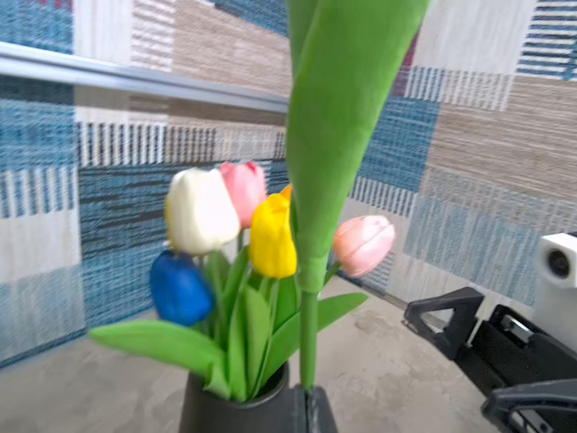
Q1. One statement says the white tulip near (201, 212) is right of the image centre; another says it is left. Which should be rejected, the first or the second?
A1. The first.

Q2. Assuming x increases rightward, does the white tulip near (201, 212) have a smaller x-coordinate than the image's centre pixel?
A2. Yes.

